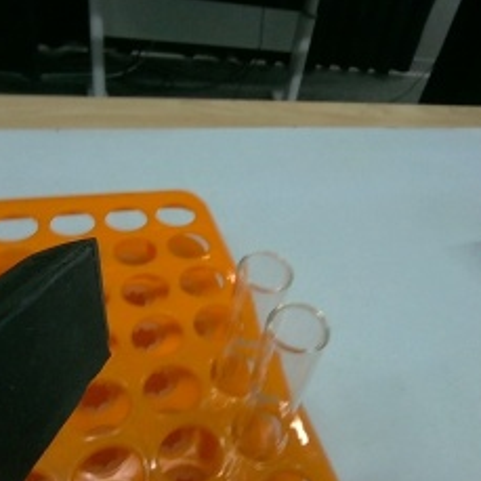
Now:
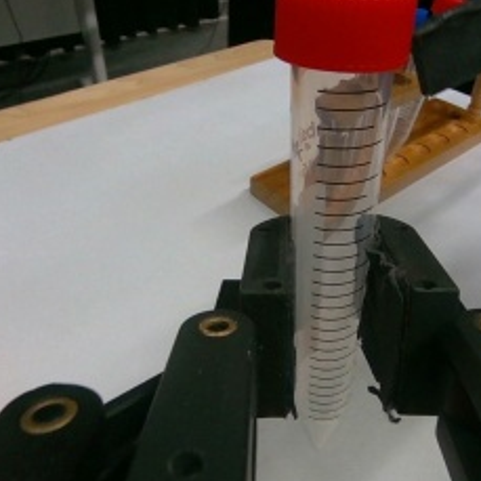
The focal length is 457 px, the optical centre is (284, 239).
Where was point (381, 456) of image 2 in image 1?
out of view
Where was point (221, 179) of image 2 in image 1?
[471, 220]
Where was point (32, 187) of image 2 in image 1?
[315, 172]
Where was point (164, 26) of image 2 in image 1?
[357, 66]
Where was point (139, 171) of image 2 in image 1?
[400, 188]
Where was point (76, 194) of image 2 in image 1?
[350, 189]
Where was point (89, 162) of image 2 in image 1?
[359, 167]
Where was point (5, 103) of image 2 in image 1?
[206, 93]
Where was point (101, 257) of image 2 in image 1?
[374, 248]
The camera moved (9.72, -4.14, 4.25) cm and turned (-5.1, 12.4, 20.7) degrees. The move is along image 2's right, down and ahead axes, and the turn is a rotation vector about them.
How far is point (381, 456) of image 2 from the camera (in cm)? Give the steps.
Match in image 1: out of view, so can't triangulate
Depth ~ 19.5 cm
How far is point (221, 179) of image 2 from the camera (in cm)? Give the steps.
Match in image 1: (471, 220)
Lens distortion: small
Corrected for the turn = (471, 220) rotated by (5.1, -12.4, -20.7) degrees = (342, 137)
Parallax in x = 342 - 221 = 121 px
Pixels from centre = 342 - 284 = 58 px
Depth = (focal length * move right - pixels from centre * move ahead) / parallax = (457 * 9.72 - 58 * 4.25) / 121 = (4442.04 - 246.5) / 121 = 4195.54 / 121 = 34.7 cm
